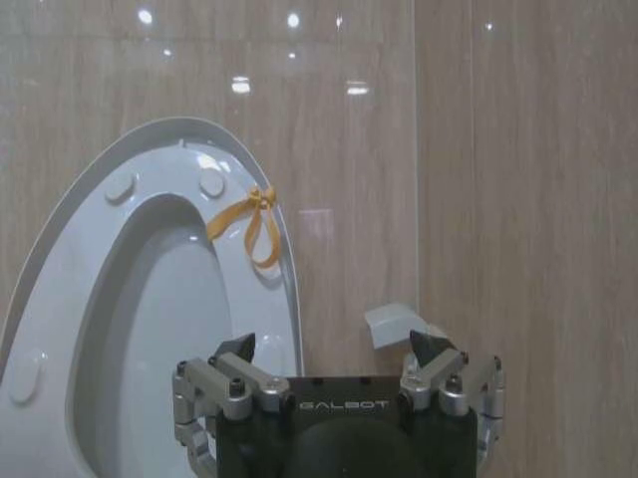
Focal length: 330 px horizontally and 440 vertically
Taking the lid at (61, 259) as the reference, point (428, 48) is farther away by 0.28 metres.
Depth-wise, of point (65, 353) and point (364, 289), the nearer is point (65, 353).
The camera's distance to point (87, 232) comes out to 0.47 metres.
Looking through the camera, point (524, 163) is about 0.44 metres away.
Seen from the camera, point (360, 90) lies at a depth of 0.81 metres.
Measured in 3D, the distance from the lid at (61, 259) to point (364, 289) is 0.60 metres.
